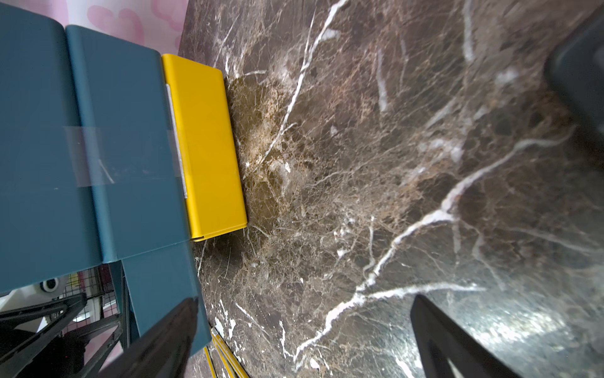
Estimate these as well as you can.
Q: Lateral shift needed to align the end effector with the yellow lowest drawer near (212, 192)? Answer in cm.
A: Left by 10.3 centimeters.
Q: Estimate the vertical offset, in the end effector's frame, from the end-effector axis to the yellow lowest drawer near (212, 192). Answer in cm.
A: Down by 2.5 centimeters.
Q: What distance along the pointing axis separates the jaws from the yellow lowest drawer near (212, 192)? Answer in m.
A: 0.156 meters.
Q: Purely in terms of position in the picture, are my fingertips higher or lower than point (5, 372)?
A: Higher.
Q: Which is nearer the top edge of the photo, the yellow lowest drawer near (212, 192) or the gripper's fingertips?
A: The yellow lowest drawer near (212, 192).
